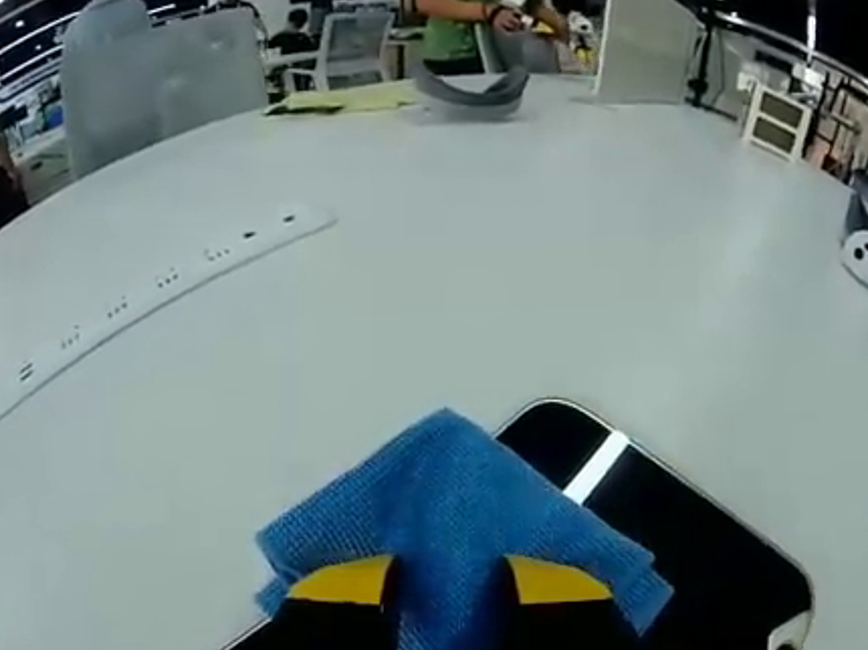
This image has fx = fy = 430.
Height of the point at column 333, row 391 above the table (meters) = 0.000
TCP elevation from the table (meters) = 0.019
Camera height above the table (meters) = 0.145
